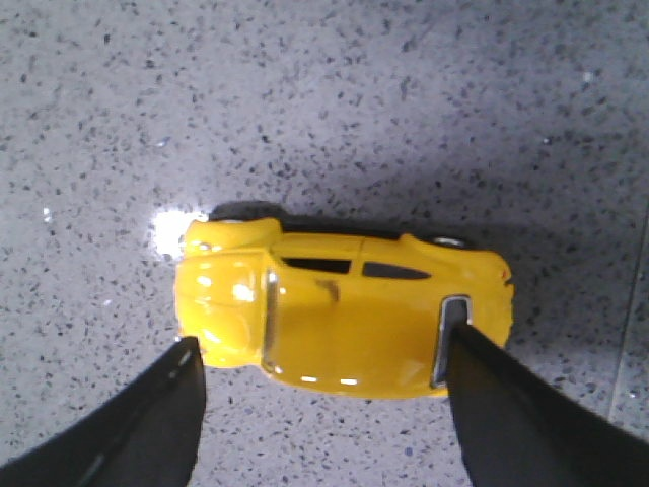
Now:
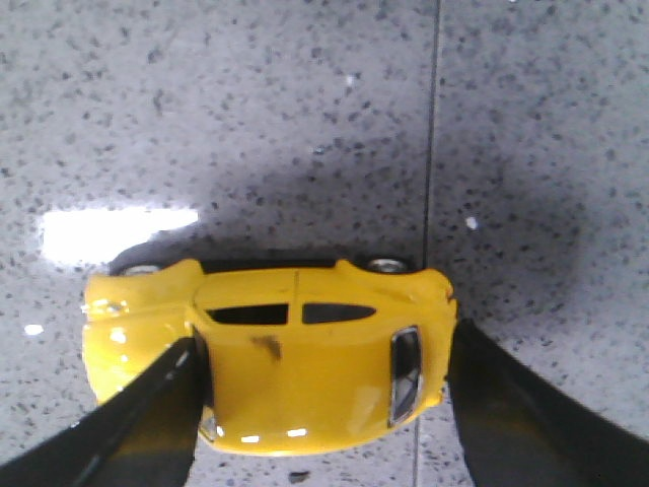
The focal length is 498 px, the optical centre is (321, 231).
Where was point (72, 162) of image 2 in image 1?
[321, 135]
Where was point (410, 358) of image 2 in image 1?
moved
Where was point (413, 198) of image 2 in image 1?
[636, 195]
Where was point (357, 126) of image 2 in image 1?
[589, 120]
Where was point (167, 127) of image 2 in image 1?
[408, 109]
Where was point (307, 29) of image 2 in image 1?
[555, 28]
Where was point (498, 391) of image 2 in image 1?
on the gripper
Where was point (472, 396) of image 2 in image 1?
on the gripper
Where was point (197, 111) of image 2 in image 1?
[437, 96]
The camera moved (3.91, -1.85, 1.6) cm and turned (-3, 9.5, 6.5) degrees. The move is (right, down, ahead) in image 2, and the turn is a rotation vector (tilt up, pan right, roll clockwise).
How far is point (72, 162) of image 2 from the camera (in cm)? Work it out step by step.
Match in image 1: (321, 135)
Lens distortion: small
With the camera's turn undone = (321, 135) rotated by (3, -9.5, -6.5) degrees = (225, 111)
Shift in x = 225 − 72 = 153 px
Pixels from centre = 225 − 321 = -96 px
Depth = (focal length × move right − pixels from centre × move ahead) ÷ shift = (498 × 3.91 − (-96) × 1.6) ÷ 153 = (1947.18 − (-153.6)) ÷ 153 = 2100.78 ÷ 153 = 13.7 cm
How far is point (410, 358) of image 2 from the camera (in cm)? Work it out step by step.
Match in image 1: it moved, so can't triangulate
Depth by eye ≈ 11.5 cm
